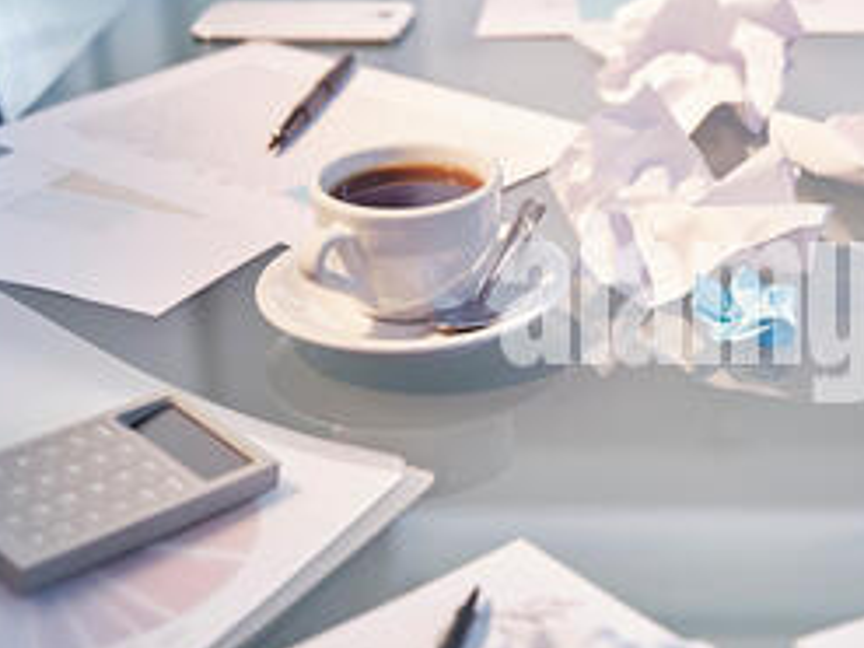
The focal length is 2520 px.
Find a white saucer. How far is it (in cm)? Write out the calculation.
Position in the image: (390, 338)
Edges: (260, 309), (543, 313)
Size in pixels = √((543 − 260)² + (313 − 309)²) = 283 px
Actual size ≈ 12.7 cm
Distance = focal length × actual size ÷ size in pixels = 2520 × 12.7 ÷ 283 = 113.1 cm
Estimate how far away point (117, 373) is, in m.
1.09
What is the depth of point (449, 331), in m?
1.11
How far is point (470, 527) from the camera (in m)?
1.01
